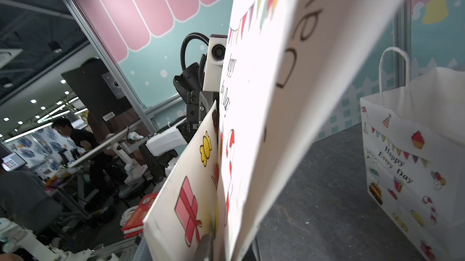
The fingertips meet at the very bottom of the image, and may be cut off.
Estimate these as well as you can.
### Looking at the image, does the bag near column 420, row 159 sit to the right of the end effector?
Yes.

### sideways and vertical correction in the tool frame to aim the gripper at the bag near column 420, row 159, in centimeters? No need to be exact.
Right 30 centimetres, down 5 centimetres.

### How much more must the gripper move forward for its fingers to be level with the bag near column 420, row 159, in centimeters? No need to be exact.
17 centimetres.

